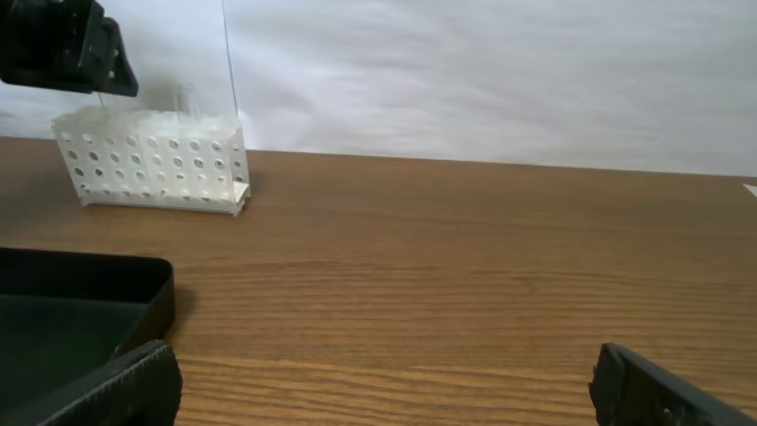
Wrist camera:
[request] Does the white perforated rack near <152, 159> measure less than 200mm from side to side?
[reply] Yes.
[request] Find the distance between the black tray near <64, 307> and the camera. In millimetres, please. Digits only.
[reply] 340
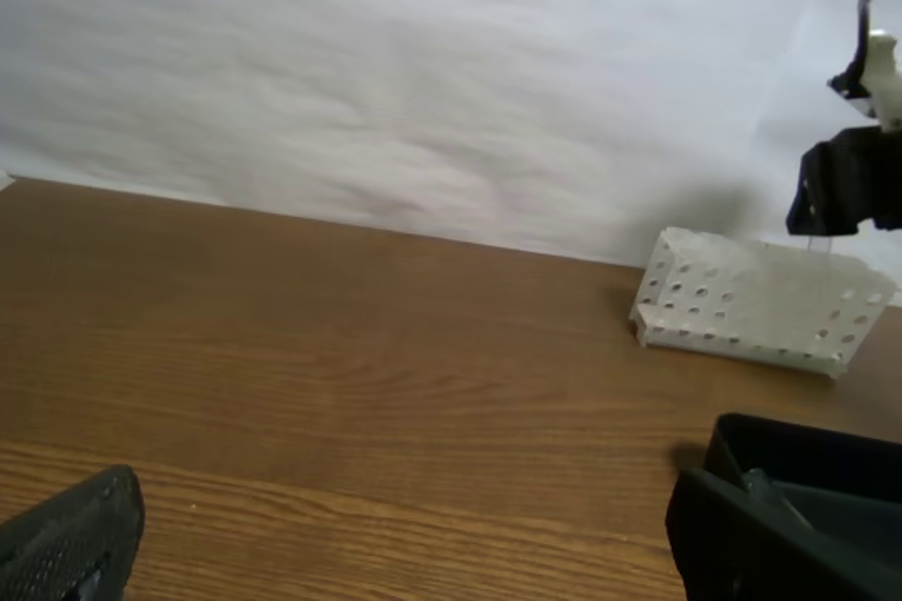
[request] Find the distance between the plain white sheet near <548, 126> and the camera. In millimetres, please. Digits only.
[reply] 569
